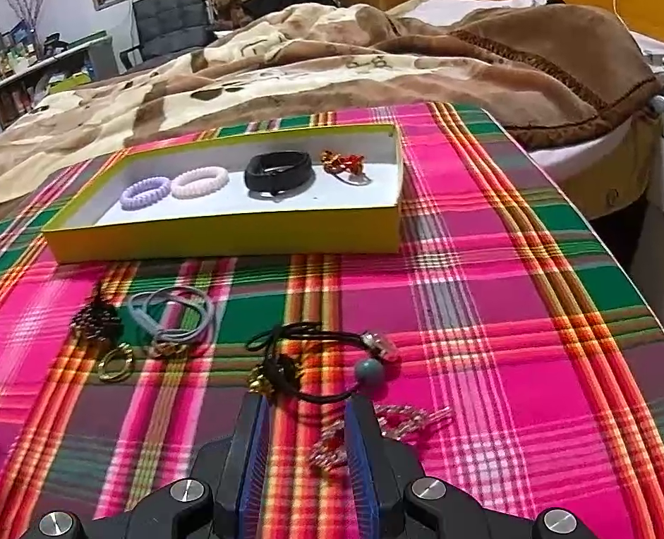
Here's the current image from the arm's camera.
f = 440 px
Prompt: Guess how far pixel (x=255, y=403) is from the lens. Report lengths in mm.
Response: The camera is 107 millimeters from pixel (x=255, y=403).

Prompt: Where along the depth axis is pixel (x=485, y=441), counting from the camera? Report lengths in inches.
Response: I'd say 6.3 inches.

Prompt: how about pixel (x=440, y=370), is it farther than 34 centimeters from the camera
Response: No

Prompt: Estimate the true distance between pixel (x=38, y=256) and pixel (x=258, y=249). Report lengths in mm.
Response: I'd say 227 millimeters.

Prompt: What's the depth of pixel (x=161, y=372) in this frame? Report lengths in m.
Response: 0.210 meters.

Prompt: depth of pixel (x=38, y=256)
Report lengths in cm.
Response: 33.3 centimeters, roughly.

